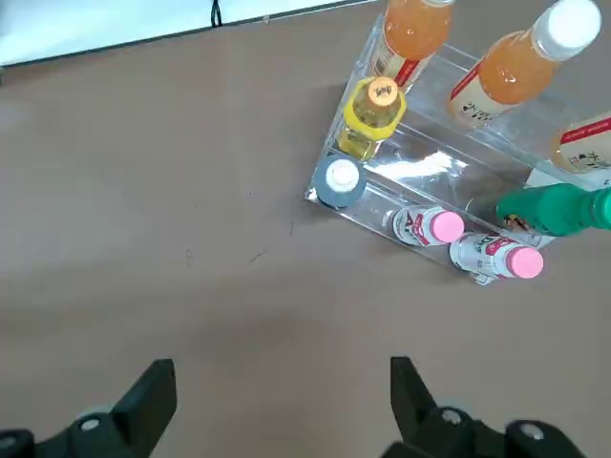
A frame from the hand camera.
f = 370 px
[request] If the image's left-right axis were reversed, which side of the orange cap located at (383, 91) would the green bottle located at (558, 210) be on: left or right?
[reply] left
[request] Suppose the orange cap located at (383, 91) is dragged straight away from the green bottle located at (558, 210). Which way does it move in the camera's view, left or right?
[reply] left
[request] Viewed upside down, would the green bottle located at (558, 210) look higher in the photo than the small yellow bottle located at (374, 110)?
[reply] yes
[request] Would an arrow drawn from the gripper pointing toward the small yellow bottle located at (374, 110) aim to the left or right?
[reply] right
